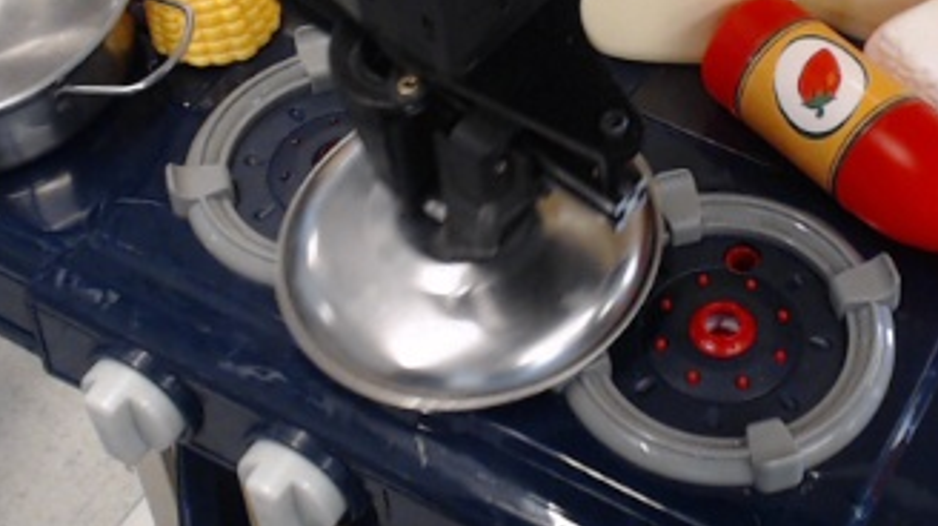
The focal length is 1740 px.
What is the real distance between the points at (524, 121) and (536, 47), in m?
0.017
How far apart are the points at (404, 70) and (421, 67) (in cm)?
0.5
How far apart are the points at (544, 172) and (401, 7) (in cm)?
4.9
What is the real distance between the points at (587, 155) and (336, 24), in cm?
6.8
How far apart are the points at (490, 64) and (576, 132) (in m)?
0.025
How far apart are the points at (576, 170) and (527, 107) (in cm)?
2.0
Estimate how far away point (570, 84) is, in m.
0.350
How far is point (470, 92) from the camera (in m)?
0.350
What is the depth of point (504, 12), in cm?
35.0
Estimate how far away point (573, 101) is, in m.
0.348
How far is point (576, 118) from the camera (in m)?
0.345
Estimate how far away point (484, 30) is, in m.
0.347
